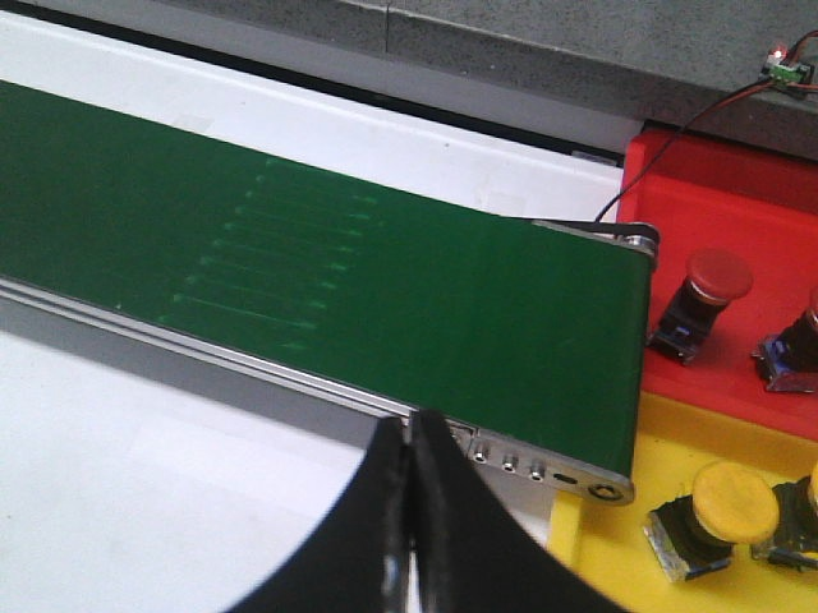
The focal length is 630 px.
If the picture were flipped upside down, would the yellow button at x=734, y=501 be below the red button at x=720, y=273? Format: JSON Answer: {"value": "no"}
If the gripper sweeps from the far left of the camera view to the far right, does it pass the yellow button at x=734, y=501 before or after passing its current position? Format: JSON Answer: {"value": "after"}
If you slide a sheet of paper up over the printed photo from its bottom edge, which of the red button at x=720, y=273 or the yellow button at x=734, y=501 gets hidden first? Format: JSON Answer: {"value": "the yellow button"}
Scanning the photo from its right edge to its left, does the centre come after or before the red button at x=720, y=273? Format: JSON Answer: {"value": "after"}
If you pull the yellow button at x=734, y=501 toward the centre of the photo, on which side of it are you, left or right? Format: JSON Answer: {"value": "left"}
